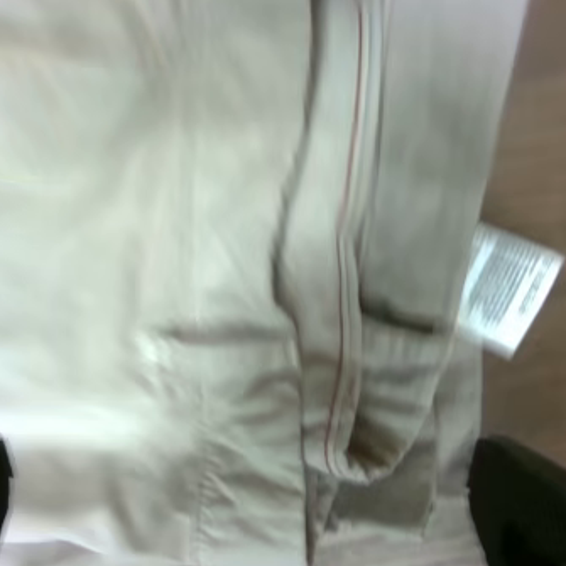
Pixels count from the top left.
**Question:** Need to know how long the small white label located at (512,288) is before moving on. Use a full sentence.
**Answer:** Measured along its longest side, the small white label located at (512,288) is about 4.1 cm.

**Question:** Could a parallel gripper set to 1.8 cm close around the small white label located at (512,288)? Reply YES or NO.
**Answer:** NO

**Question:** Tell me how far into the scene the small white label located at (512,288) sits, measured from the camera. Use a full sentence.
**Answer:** From the viewpoint of this photo, the small white label located at (512,288) is 20.2 cm away.

